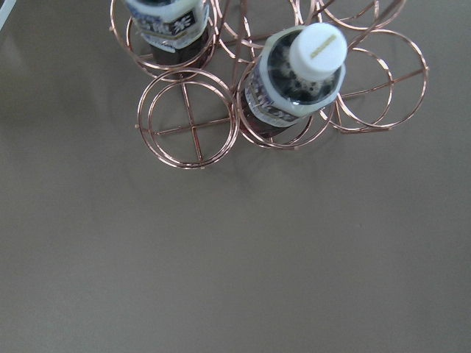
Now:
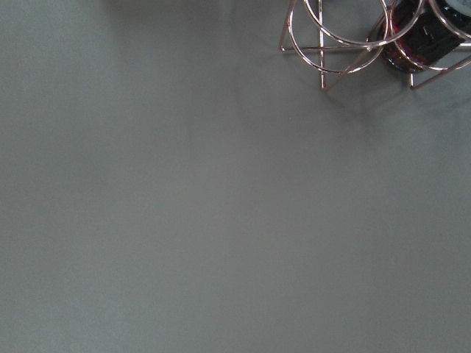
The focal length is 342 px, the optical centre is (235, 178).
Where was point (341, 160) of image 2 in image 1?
[226, 214]
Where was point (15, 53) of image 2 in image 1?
out of view
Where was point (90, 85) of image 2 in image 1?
out of view
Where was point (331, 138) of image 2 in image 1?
[215, 198]
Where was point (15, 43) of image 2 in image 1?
out of view
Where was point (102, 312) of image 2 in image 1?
out of view
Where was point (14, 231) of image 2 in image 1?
out of view
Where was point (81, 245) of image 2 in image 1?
out of view
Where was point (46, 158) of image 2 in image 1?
out of view
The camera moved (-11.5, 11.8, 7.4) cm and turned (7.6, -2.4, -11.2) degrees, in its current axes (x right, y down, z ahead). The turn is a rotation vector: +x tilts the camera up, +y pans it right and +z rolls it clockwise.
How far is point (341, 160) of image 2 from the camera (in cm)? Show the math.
Match in image 1: (226, 214)
Lens distortion: small
Without the rotation = (226, 214) rotated by (-7.6, 2.4, 11.2) degrees = (229, 259)
Shift in x = 229 - 341 = -112 px
Pixels from centre = 229 - 235 = -6 px
Depth = (focal length * move right - pixels from centre * move ahead) / shift = (342 * (-11.5) - (-6) * 7.4) / (-112) = (-3933 - (-44.4)) / (-112) = -3888.6 / (-112) = 34.7 cm
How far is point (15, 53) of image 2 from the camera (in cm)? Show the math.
Match in image 1: out of view, so can't triangulate
Depth ~ 35.5 cm
